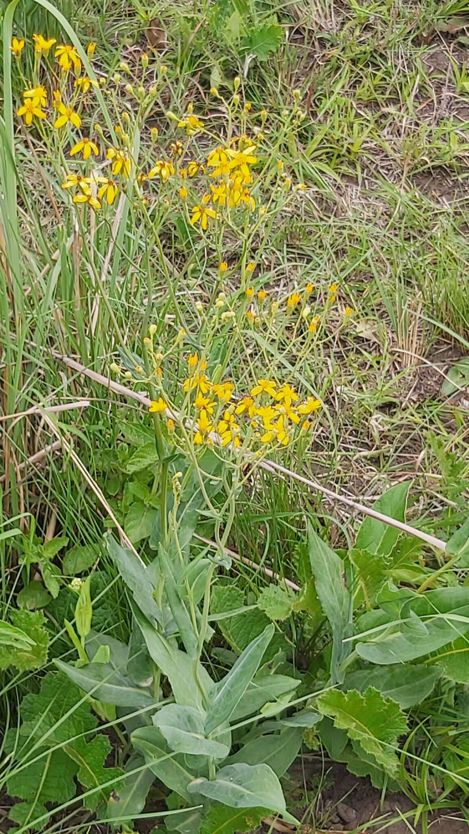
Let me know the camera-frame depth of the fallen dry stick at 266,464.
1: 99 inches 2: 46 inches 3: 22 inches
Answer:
2: 46 inches
